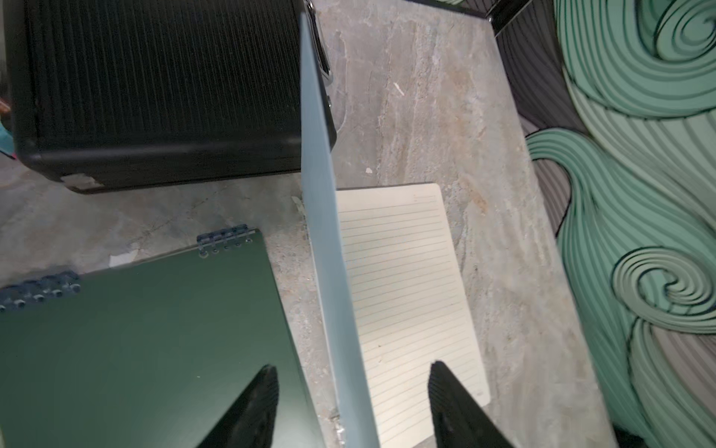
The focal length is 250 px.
Moving straight from the camera at a steady speed, which of the beige CAMP notebook near (x=414, y=319) or the dark green notebook near (x=128, y=361) would be reached sooner? -> the dark green notebook
With x set to the dark green notebook near (x=128, y=361)'s center column, would img[:, :x] contain the beige CAMP notebook near (x=414, y=319)'s center? -> no
Moving the beige CAMP notebook near (x=414, y=319) and the dark green notebook near (x=128, y=361) only sideways so that one eclipses the other as seen from the camera, which gets eclipsed, the dark green notebook near (x=128, y=361) or the beige CAMP notebook near (x=414, y=319)? -> the beige CAMP notebook
After the dark green notebook near (x=128, y=361) and the beige CAMP notebook near (x=414, y=319) trade places, the dark green notebook near (x=128, y=361) ends up on which side of where it started in the image, left or right? -> right
